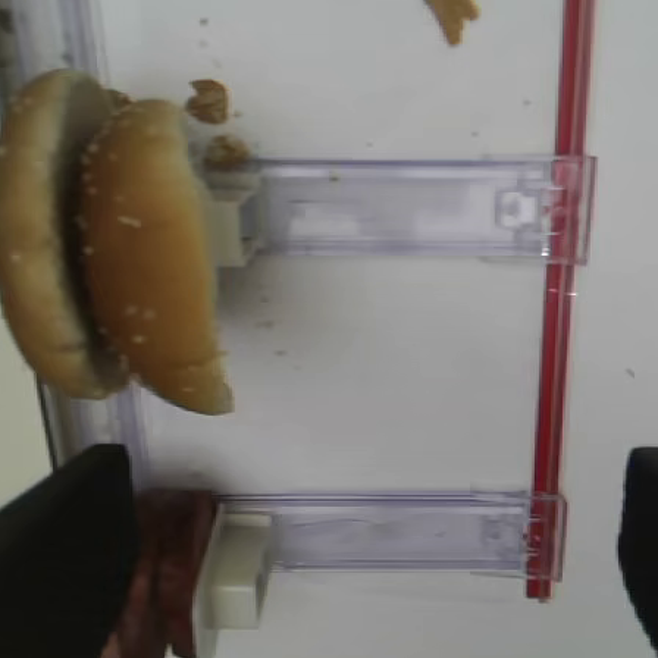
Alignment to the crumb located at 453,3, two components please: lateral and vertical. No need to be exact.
Right 25 mm / up 79 mm
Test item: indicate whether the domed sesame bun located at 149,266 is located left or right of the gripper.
Left
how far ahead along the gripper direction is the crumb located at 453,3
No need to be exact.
Around 154 mm
